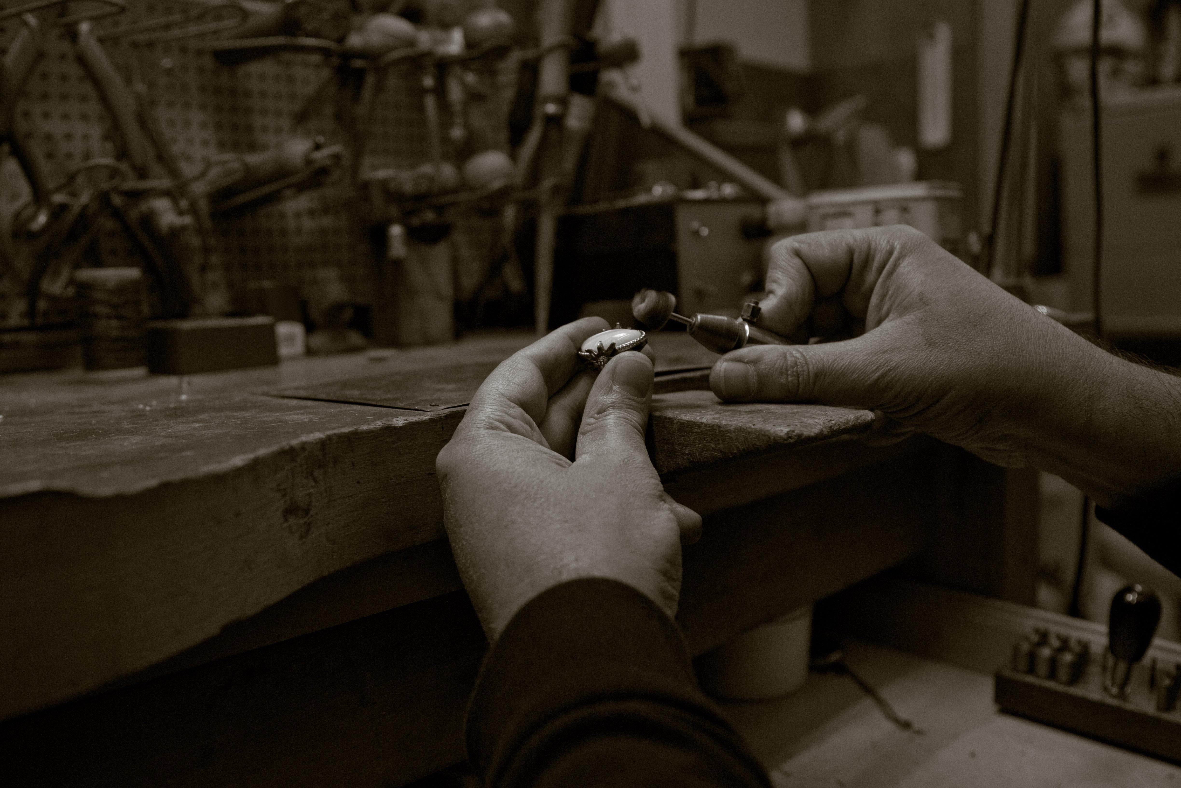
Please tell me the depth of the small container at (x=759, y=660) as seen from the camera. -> 32.1 inches
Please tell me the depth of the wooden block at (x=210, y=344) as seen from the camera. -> 29.6 inches
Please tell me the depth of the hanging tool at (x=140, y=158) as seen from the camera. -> 30.6 inches
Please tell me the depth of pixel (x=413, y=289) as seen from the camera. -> 35.9 inches
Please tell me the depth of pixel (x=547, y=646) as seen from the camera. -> 16.4 inches
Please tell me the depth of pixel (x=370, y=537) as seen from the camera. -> 19.4 inches
